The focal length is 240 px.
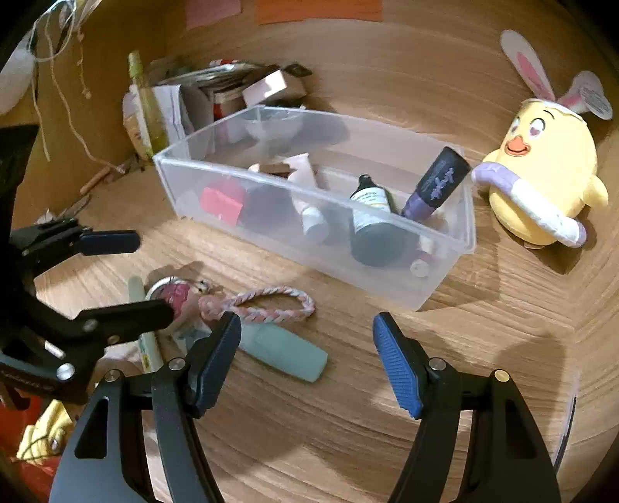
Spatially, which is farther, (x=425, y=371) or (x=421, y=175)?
(x=421, y=175)

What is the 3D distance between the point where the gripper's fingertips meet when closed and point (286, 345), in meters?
0.020

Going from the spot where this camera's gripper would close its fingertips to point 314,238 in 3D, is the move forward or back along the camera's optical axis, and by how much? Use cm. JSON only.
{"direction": "forward", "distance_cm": 2.8}

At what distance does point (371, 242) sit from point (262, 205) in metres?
0.076

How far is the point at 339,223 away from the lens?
134mm

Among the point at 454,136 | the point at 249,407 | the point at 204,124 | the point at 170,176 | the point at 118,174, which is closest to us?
the point at 249,407

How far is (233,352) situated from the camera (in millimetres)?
96

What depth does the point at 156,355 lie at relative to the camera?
0.410 feet

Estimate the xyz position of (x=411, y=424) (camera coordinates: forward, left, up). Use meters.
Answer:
(0.106, -0.064, -0.100)

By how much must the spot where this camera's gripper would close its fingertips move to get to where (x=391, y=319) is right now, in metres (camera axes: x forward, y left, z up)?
(-0.026, -0.039, 0.008)

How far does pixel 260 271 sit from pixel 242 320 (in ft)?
0.183

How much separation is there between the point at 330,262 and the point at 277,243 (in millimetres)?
45

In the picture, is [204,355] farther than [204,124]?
No

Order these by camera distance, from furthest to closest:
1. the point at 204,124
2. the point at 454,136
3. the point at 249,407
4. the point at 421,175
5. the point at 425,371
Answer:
1. the point at 204,124
2. the point at 454,136
3. the point at 421,175
4. the point at 249,407
5. the point at 425,371

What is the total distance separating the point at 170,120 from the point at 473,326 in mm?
450

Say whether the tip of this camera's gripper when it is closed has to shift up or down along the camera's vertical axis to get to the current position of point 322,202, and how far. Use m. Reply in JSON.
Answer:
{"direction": "up", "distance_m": 0.066}

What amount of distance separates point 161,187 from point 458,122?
0.441m

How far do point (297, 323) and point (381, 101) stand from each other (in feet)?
1.086

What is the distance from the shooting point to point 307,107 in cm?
33.0

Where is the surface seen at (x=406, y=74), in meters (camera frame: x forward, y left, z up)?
(0.242, -0.143, 0.258)

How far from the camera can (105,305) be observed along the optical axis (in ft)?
0.528

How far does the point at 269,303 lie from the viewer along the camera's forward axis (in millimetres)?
168

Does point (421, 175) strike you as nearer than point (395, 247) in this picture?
No

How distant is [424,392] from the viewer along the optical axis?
0.061 metres

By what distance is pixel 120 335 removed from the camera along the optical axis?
0.084 meters

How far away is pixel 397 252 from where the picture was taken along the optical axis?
12.8 cm

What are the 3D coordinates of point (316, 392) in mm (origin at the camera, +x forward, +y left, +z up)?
(125, -7, -80)
